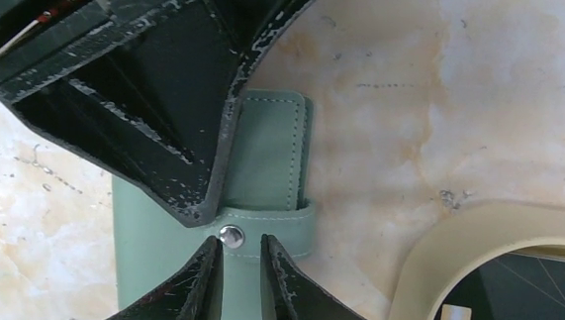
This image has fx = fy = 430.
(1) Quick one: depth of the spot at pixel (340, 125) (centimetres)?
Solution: The spot at pixel (340, 125) sits 17.4 cm from the camera.
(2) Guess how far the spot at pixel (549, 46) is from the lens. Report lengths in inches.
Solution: The range from the camera to the spot at pixel (549, 46) is 6.6 in.
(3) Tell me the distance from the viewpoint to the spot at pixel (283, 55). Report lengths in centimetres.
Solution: In this image, the depth of the spot at pixel (283, 55) is roughly 16.8 cm.
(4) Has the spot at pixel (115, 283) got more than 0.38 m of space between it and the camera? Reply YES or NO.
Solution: NO
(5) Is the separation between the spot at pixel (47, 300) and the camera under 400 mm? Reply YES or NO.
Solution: YES
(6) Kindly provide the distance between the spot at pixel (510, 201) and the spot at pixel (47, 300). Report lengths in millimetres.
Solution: Measured in 3D, the distance from the spot at pixel (510, 201) to the spot at pixel (47, 300) is 213 mm.
